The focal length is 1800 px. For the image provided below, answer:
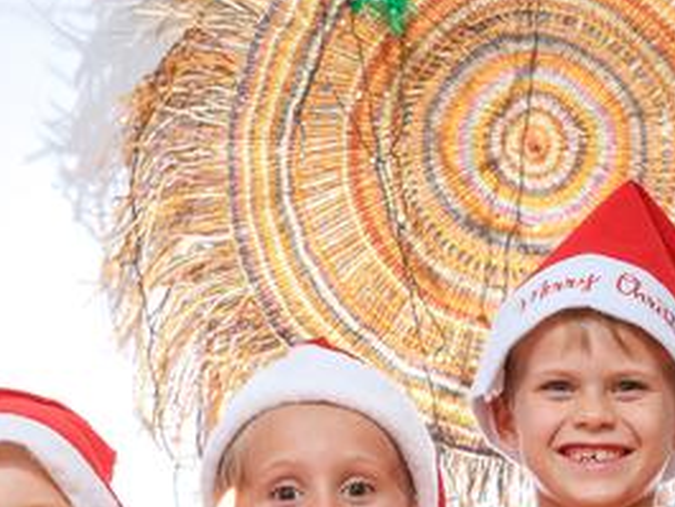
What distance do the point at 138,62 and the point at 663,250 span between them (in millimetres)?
1085

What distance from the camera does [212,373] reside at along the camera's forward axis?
2.36m

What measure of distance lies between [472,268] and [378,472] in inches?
31.3

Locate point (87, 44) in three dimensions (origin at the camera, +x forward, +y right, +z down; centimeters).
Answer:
(262, -35, -29)

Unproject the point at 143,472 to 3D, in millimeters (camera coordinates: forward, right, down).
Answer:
(2438, -259, 294)

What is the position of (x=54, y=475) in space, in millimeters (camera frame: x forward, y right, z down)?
(1370, -211, 167)

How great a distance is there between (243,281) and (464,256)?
0.29 metres

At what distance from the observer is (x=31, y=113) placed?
8.54 feet

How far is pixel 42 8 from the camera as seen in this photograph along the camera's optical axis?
265cm

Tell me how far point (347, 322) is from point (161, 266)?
0.87ft

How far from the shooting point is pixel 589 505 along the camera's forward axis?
5.14 feet

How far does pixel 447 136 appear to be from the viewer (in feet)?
7.85

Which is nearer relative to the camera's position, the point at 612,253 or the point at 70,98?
the point at 612,253

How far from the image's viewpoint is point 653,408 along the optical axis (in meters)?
1.59

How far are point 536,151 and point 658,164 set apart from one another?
0.53 ft

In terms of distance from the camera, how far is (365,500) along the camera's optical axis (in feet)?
5.16

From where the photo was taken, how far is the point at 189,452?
239 centimetres

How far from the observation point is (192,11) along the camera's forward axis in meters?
2.44

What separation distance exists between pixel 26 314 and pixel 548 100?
773 mm

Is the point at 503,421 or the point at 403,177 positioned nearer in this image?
the point at 503,421

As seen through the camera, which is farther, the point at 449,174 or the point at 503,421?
the point at 449,174
